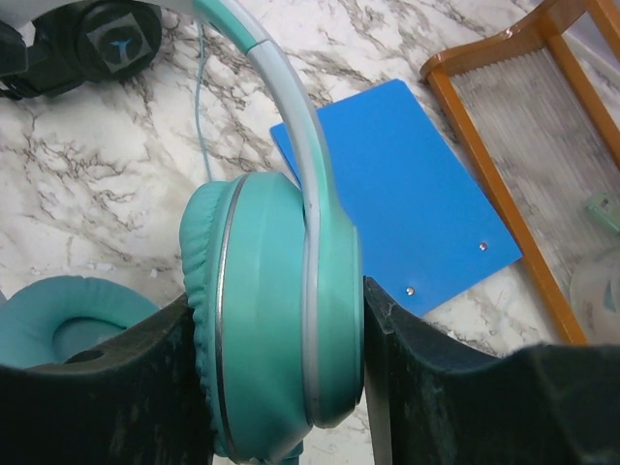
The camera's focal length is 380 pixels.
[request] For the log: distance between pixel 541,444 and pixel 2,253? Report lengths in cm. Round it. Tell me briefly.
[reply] The direct distance between pixel 541,444 and pixel 2,253 works out to 40 centimetres.
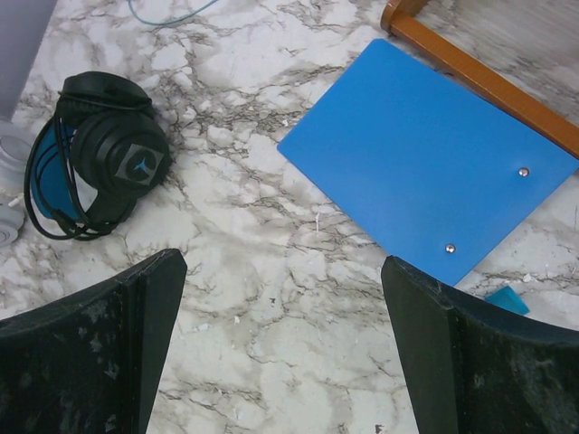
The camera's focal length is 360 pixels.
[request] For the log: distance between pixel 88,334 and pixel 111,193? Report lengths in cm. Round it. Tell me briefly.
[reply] The direct distance between pixel 88,334 and pixel 111,193 works out to 34 centimetres.
